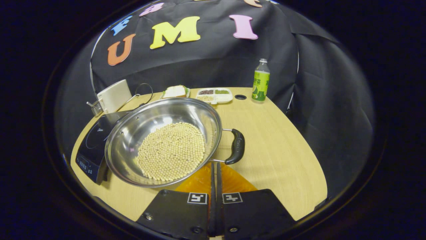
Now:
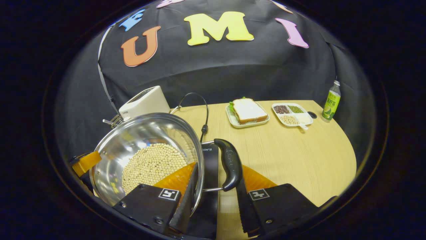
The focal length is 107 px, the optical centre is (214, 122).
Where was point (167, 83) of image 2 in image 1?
[133, 78]
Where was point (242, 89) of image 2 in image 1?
[187, 80]
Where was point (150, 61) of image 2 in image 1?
[124, 61]
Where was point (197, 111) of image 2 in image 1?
[146, 96]
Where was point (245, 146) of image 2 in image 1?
hidden
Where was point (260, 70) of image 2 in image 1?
[203, 63]
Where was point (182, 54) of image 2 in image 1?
[145, 56]
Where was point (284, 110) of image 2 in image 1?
[208, 92]
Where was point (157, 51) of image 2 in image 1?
[130, 54]
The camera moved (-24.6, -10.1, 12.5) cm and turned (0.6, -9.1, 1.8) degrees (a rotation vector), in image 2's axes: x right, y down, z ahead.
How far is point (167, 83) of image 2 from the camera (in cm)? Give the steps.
In image 1: (133, 78)
Lens distortion: too large to triangulate
Depth by eye ≈ 53.1 cm
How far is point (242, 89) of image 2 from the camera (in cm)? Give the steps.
In image 1: (187, 80)
Lens distortion: too large to triangulate
Depth by eye ≈ 56.8 cm
